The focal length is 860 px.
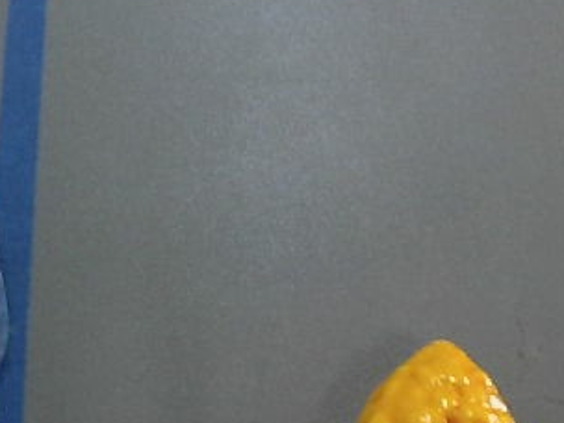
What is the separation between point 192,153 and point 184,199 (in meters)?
0.01

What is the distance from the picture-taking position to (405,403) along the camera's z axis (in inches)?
6.75

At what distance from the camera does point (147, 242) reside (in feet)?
0.69

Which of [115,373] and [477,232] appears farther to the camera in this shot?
[477,232]

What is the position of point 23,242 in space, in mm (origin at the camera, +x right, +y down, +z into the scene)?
(-62, 8, 208)

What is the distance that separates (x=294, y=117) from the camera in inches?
9.13

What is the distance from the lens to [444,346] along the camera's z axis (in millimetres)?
185

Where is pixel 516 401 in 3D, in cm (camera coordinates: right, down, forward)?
(5.6, 4.5, 19.8)

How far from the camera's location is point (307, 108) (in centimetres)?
23.4

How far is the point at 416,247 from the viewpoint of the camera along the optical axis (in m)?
0.22

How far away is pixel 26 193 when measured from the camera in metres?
0.21

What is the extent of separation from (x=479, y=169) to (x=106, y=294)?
0.10 m

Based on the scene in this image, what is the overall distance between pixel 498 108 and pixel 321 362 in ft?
0.30

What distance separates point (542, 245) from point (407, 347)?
0.155 ft

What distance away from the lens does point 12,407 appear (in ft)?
0.62

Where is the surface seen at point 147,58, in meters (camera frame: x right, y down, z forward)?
(-0.036, -0.041, 0.237)

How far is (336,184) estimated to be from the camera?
8.78 inches

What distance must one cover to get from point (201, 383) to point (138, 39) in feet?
0.33

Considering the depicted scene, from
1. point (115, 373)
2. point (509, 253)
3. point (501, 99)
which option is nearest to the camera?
point (115, 373)

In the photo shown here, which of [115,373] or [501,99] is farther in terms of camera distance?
[501,99]

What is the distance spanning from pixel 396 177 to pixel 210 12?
0.07 m

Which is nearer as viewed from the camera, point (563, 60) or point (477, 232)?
point (477, 232)

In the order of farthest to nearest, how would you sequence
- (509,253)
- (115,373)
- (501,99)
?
(501,99)
(509,253)
(115,373)
